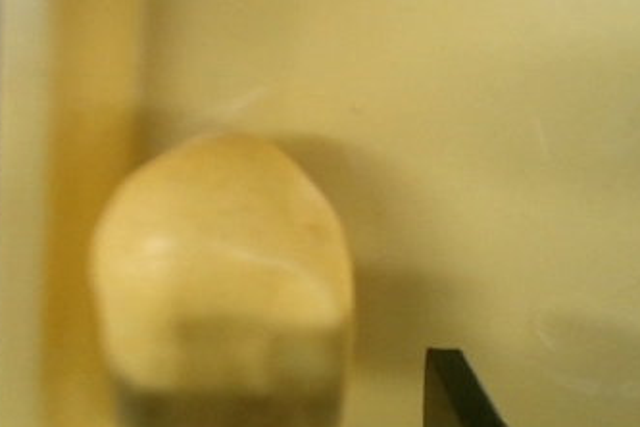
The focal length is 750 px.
1. image from the wrist: is it up or down to get on the potato
up
